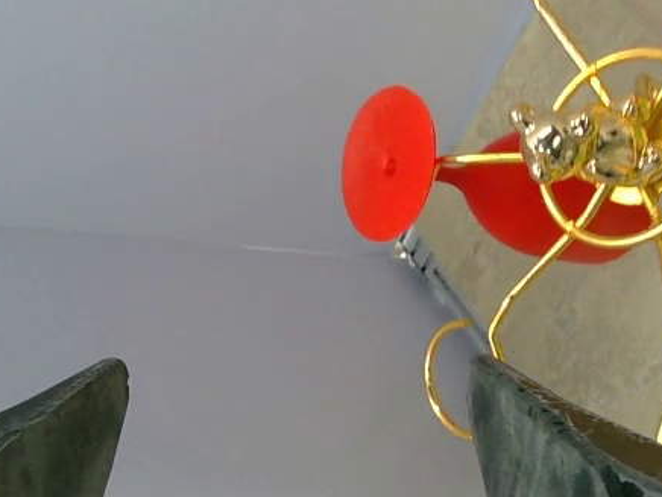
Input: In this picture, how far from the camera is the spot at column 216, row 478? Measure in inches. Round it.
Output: About 17 in
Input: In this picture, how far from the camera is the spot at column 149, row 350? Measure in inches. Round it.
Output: About 20 in
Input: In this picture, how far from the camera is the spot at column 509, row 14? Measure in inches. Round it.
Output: About 24 in
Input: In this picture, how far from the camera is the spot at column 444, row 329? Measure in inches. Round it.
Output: About 27 in
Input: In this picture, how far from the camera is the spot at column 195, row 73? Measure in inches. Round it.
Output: About 21 in
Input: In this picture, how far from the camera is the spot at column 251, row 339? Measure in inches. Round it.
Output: About 23 in
